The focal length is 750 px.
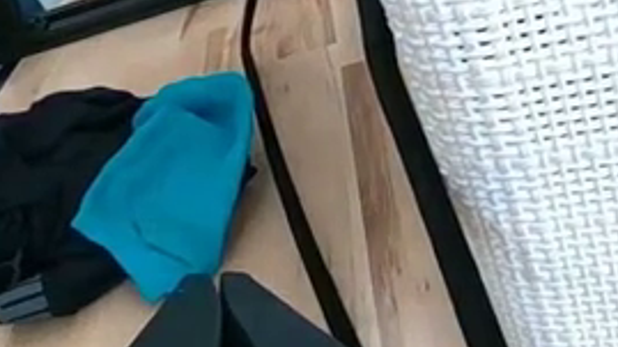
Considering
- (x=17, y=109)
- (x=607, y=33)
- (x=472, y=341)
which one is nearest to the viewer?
(x=607, y=33)

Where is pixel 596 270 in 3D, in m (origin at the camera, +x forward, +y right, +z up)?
(0.229, 0.078, -0.027)

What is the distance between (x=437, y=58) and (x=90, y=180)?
0.25 metres

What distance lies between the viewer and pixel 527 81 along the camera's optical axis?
0.19 meters

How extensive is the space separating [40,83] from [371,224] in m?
0.40

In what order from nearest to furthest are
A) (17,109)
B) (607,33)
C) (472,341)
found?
(607,33), (472,341), (17,109)

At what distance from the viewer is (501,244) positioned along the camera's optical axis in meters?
0.23

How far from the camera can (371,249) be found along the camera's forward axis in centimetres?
35.2

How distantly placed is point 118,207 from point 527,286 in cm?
20.8

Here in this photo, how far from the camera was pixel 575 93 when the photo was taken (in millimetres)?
194

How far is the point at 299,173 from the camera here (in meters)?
0.42

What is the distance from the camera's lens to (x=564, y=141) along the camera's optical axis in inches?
7.99

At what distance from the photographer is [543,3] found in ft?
0.59

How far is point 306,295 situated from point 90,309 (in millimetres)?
113

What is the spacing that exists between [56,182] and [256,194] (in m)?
0.11

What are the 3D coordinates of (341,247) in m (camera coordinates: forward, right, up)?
(0.358, 0.013, -0.034)

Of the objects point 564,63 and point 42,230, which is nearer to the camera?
point 564,63

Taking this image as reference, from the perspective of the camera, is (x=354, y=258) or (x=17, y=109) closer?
(x=354, y=258)

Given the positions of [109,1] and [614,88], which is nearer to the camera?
[614,88]

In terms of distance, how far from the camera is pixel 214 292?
95mm

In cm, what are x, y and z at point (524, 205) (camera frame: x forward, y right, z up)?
(21.7, 5.6, -0.9)

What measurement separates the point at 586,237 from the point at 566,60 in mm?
57

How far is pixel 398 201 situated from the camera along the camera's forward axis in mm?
378
